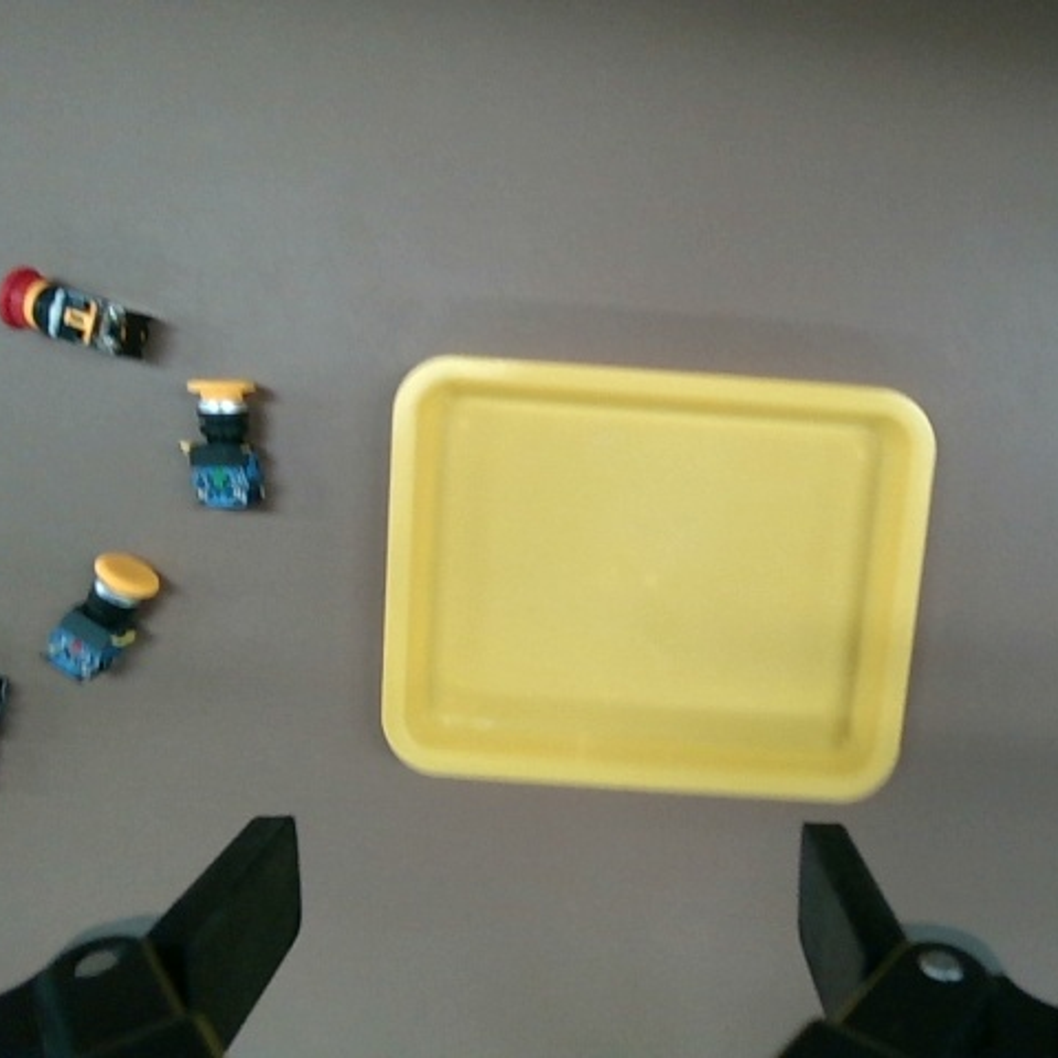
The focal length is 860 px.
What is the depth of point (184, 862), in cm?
58.5
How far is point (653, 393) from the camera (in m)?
0.514
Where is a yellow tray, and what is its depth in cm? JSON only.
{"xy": [655, 400], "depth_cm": 52.5}
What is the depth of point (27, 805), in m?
0.579
